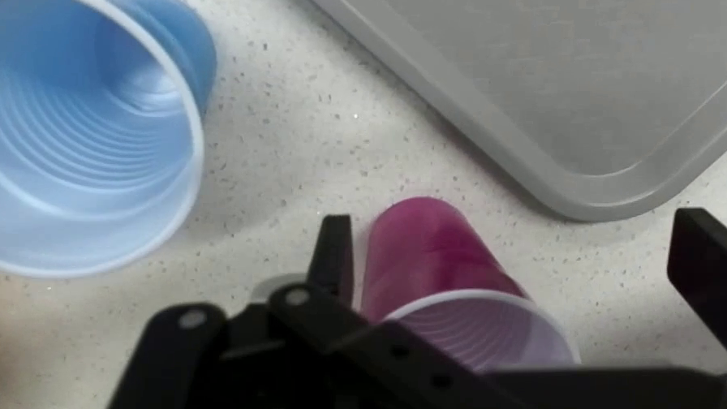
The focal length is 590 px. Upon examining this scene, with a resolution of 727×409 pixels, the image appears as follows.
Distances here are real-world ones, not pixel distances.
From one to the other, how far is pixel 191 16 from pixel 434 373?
0.225m

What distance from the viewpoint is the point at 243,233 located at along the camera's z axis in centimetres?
32.1

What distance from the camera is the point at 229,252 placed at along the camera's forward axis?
32.6cm

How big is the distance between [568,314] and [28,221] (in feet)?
0.928

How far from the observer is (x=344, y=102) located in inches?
11.55

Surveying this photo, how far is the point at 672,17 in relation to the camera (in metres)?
0.277

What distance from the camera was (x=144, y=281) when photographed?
331mm

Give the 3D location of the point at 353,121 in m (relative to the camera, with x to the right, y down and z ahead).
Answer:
(-0.005, -0.042, 0.297)

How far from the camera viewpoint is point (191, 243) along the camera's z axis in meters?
0.323

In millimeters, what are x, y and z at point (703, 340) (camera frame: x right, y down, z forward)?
(214, 86, 366)

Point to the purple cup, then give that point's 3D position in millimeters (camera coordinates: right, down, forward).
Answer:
(428, 251), at (27, 19, 243)

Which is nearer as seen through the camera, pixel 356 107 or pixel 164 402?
pixel 164 402

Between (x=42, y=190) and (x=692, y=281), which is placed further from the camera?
(x=42, y=190)

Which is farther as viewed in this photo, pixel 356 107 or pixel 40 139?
pixel 356 107

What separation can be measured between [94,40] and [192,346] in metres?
0.218

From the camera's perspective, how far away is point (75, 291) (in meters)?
0.332

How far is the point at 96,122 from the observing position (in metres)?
0.262

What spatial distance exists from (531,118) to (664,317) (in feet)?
0.532
